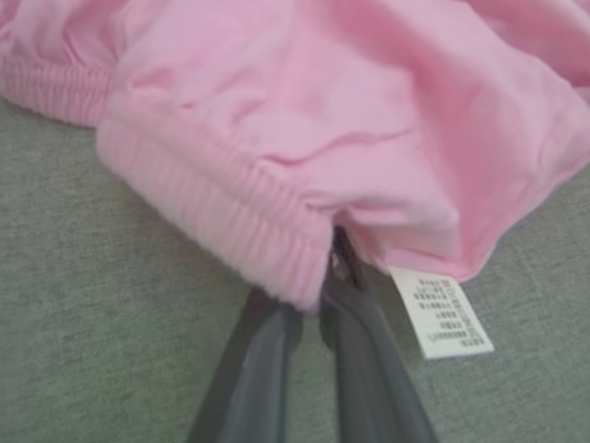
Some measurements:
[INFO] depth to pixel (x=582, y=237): 15.8 cm
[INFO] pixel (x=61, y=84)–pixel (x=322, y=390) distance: 12.3 cm
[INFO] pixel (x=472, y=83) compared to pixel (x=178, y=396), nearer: pixel (x=178, y=396)
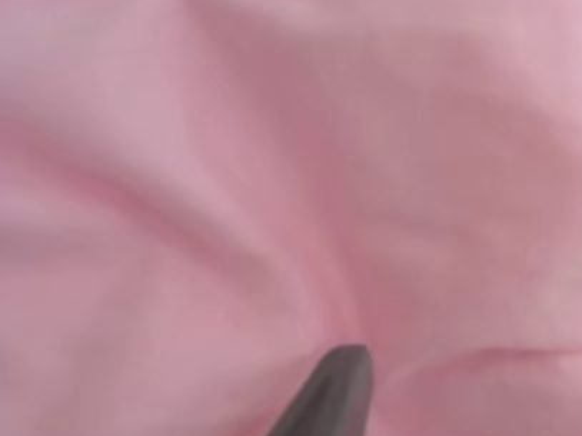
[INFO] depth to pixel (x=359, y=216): 11.9 cm
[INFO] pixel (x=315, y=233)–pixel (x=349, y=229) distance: 0.6 cm
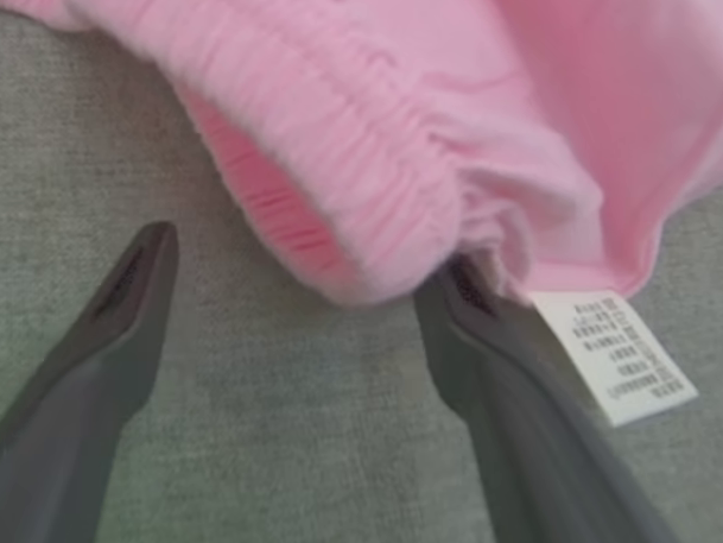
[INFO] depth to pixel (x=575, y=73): 13.2 cm
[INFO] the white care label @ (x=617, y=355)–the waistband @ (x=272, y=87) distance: 8.5 cm
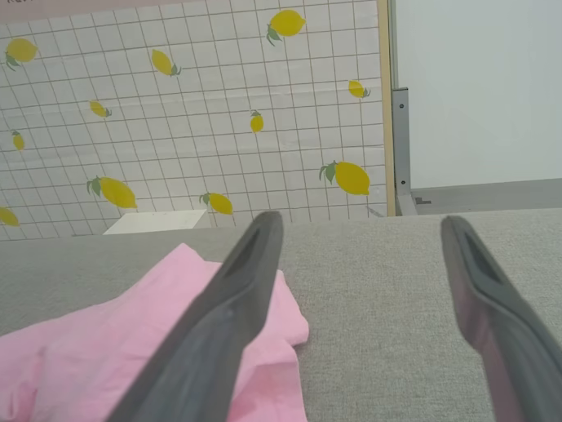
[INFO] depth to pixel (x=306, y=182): 96.2 cm
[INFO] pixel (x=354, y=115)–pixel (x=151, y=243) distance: 54.4 cm
